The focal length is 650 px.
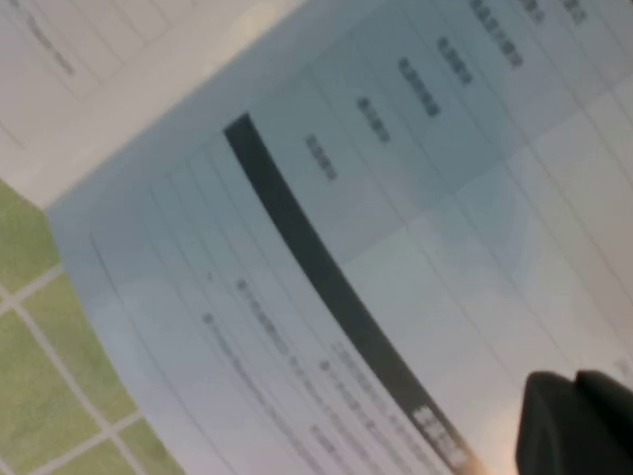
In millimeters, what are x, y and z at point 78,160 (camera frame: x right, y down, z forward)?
(-62, -20, 170)

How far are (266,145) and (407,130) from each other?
0.035m

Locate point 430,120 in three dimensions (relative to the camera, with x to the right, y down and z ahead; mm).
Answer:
(26, -27, 152)

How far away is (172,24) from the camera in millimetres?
157

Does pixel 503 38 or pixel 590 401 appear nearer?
pixel 590 401

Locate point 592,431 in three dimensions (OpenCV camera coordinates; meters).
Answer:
(0.039, 0.028, 0.093)

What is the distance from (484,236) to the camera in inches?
6.15

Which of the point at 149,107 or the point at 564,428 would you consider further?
the point at 149,107

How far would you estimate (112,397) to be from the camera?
0.615 ft

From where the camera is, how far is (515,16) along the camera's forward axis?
0.471 ft

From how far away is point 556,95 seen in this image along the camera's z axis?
0.480 feet

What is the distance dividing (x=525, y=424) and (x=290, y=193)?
0.077 m

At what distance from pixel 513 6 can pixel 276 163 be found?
0.209ft

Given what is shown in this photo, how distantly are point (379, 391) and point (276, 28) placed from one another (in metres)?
0.094

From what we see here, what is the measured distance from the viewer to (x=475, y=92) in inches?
5.86

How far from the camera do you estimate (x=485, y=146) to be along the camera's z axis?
0.496 feet

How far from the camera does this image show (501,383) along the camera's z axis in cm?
16.4

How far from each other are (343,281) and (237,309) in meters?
0.030

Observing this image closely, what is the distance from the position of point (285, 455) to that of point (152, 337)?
0.049 meters

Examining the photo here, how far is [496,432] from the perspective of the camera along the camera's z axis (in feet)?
0.550
